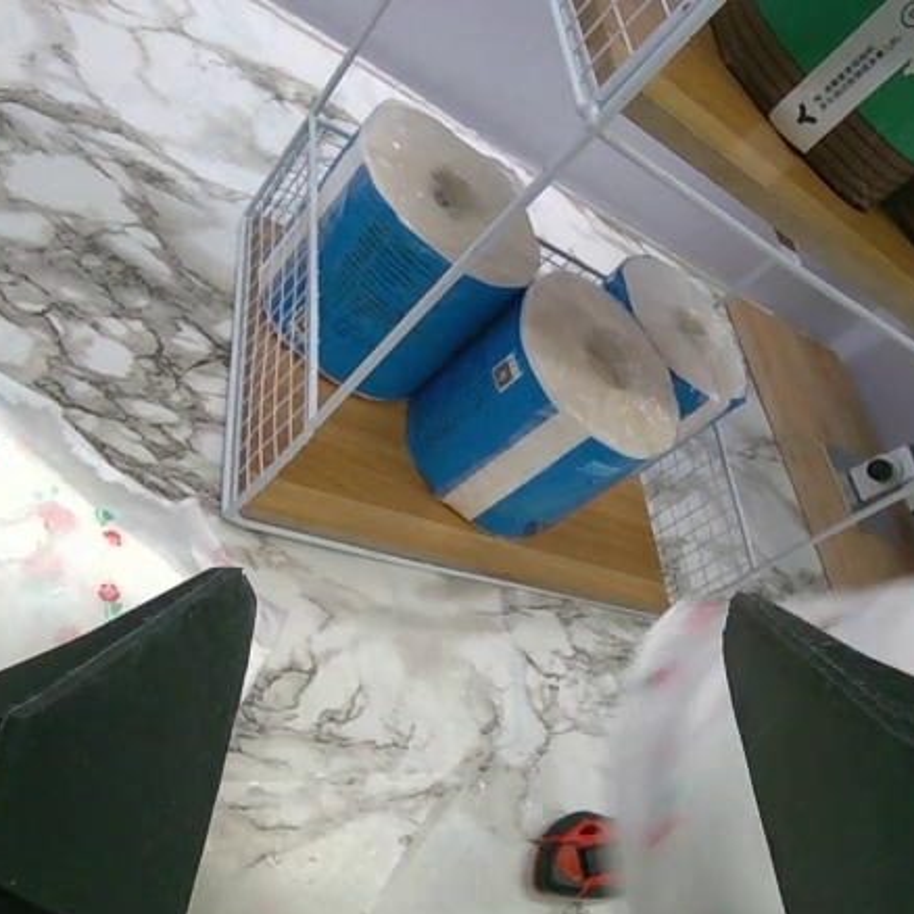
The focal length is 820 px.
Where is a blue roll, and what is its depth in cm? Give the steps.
Pixel: (687, 328)
Edges: (645, 257), (721, 415)
Size in pixels = √((721 - 645)² + (415 - 257)²) = 175 px
Physical size ≈ 11.3 cm
Distance = focal length · physical size / size in pixels = 820 · 11.3 / 175 = 52.9 cm
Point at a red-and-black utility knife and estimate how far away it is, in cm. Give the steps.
Pixel: (572, 867)
Edges: (574, 814), (574, 898)
Size in pixels = 898 - 814 = 84 px
Physical size ≈ 3.8 cm
Distance = focal length · physical size / size in pixels = 820 · 3.8 / 84 = 37.1 cm
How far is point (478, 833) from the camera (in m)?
0.38
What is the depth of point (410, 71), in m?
0.66
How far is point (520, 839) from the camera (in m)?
0.40
